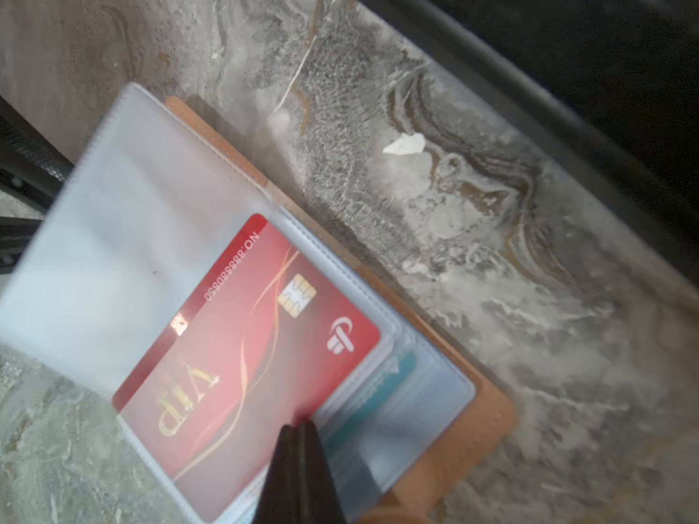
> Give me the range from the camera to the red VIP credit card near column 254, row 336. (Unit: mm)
96 mm.
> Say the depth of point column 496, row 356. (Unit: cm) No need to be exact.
10 cm.
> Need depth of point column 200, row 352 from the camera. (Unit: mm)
97 mm.
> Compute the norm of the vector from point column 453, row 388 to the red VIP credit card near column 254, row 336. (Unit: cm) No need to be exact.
6 cm.
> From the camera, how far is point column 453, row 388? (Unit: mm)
93 mm.
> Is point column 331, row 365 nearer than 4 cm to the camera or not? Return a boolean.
False
